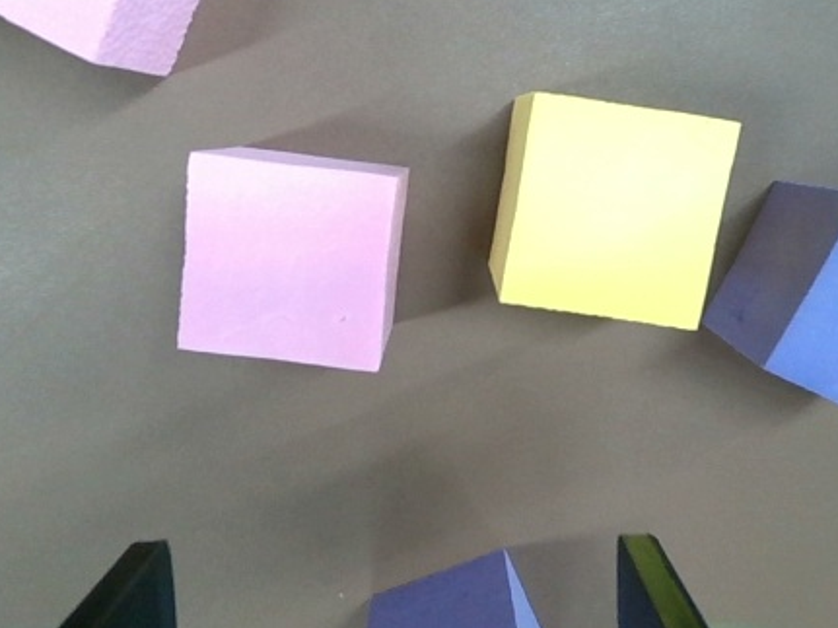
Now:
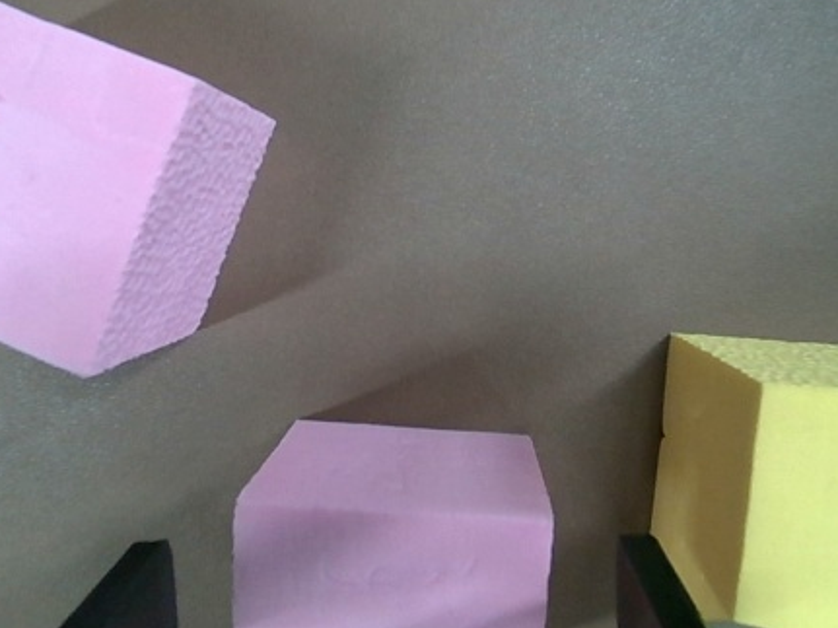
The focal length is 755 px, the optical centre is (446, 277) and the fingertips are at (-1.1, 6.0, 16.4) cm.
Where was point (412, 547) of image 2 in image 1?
[305, 191]
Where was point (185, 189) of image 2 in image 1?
out of view
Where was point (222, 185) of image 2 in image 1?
out of view
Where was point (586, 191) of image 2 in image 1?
out of view
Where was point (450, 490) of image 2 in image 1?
[336, 169]
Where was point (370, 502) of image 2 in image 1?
[280, 165]
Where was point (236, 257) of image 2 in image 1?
[200, 20]
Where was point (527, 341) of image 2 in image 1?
[410, 96]
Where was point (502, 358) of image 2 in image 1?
[391, 109]
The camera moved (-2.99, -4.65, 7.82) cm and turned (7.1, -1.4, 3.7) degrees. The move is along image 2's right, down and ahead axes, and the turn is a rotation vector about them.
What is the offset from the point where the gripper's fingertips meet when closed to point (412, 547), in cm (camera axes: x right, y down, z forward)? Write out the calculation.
Same point in image 1: (305, 191)
Lens distortion: small
Without the rotation = (305, 191) rotated by (-7.1, 1.4, -3.7) degrees = (323, 294)
Disparity in y = 294 - 547 = -253 px
Pixels from centre = 294 - 277 = 17 px
Depth = (focal length * move down - pixels from centre * move ahead) / disparity = (755 * (-4.65) - 17 * 7.82) / (-253) = (-3510.75 - 132.94) / (-253) = -3643.69 / (-253) = 14.4 cm
Right of the camera = (x - centre x) * depth / focal length = (412 - 446) * 14.4 / 755 = -0.6 cm
Down from the camera = (y - centre y) * depth / focal length = (547 - 277) * 14.4 / 755 = 5.1 cm
Offset = (right, down, depth) - fingertips = (-0.6, 5.1, 14.4) - (-1.1, 6.0, 16.4) = (0.5, -0.9, -2.0) cm
Would closing now pinch that exact spot? maybe
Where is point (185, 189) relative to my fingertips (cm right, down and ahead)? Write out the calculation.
Same point in image 1: out of view, so can't triangulate
Estimated depth ~ 15.2 cm
Right of the camera = (x - centre x) * depth / focal length = (185 - 446) * 15.2 / 755 = -5.3 cm
Down from the camera = (y - centre y) * depth / focal length = (189 - 277) * 15.2 / 755 = -1.8 cm
Offset = (right, down, depth) - fingertips = (-5.3, -1.8, 15.2) - (-1.1, 6.0, 16.4) = (-4.2, -7.8, -1.2) cm
Would closing now pinch that exact spot? no
